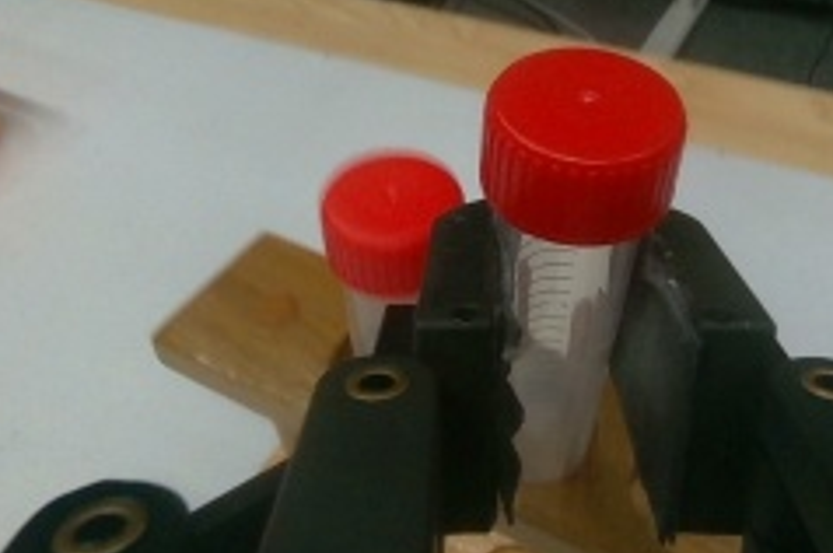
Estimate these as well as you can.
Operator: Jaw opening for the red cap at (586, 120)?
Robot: Probably around 18 mm.
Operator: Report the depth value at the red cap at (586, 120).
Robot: The red cap at (586, 120) sits about 71 mm away.
